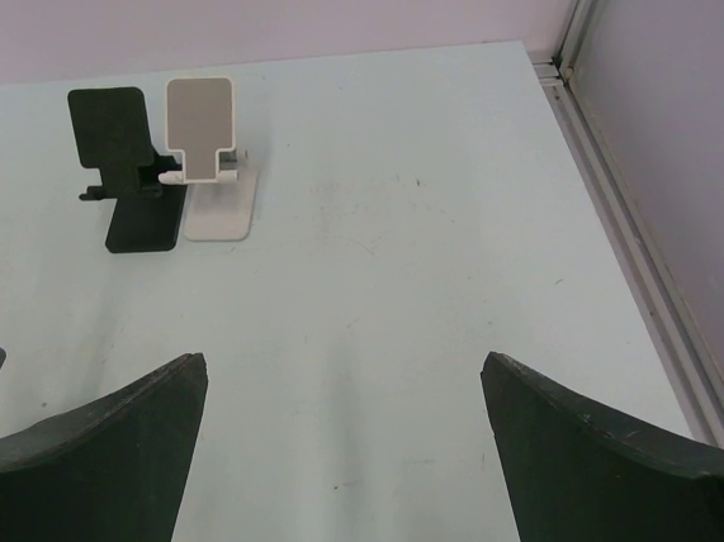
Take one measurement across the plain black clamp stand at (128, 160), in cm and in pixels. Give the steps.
Physical span ≈ 14.9 cm
Endpoints: (120, 88), (140, 251)
Span in pixels = √((140 − 120)² + (251 − 88)²) = 164 px
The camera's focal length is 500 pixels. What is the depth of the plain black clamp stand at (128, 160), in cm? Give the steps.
Distance from the camera = focal length × physical span / span in pixels = 500 × 14.9 / 164 = 45.4 cm
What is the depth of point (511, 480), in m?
0.125
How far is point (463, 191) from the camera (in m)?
0.515
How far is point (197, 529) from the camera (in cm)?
36.4
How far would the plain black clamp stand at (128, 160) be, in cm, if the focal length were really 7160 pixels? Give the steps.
Distance from the camera = focal length × physical span / span in pixels = 7160 × 14.9 / 164 = 650.5 cm
